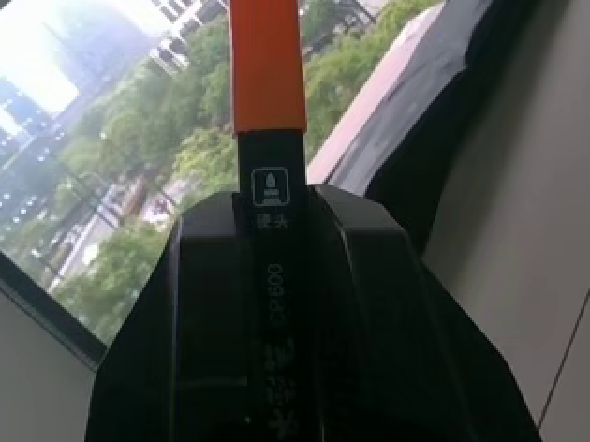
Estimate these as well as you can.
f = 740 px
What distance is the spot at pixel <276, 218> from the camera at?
~0.088 metres
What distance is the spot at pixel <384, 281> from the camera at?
~0.073 metres
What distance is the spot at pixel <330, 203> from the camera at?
~0.090 metres
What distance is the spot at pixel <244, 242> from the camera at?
~0.078 metres
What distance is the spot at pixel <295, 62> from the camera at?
~0.096 metres
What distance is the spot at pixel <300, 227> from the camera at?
~0.088 metres
